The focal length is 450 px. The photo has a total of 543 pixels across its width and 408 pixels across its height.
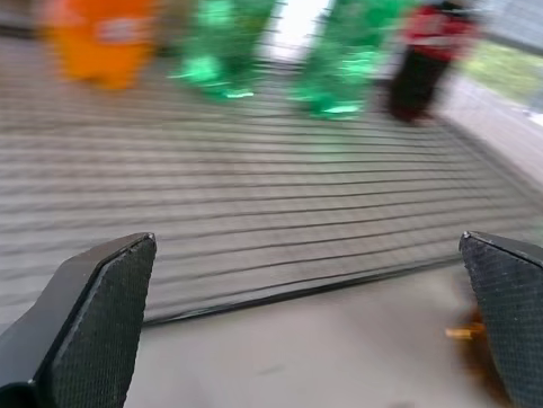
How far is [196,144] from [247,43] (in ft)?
0.289

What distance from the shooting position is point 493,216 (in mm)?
321

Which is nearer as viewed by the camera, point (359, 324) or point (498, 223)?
point (359, 324)

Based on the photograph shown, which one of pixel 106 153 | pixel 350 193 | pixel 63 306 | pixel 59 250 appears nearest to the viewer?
pixel 63 306

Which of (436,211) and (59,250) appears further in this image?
(436,211)

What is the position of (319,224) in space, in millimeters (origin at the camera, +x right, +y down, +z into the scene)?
(26, 11, 242)

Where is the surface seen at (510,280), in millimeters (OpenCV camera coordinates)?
(44, 14, 82)

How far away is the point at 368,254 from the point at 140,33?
0.593 feet

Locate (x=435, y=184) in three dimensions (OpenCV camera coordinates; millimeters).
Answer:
(124, -15, 339)

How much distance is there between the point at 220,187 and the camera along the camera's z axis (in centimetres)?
24.0

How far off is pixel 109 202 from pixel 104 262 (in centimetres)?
13.1

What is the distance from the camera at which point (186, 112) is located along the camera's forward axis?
29.7 cm

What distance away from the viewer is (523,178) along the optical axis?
0.408 meters

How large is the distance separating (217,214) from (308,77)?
200mm

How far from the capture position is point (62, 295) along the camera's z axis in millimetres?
69

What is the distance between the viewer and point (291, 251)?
0.215 metres

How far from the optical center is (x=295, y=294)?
194 mm

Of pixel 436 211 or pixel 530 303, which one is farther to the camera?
pixel 436 211

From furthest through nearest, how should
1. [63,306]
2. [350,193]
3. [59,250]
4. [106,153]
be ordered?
[350,193] > [106,153] > [59,250] > [63,306]

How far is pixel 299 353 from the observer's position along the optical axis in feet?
0.558

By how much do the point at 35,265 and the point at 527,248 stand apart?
15.4cm

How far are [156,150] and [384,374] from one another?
0.162m

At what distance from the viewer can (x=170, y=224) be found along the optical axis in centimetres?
20.3
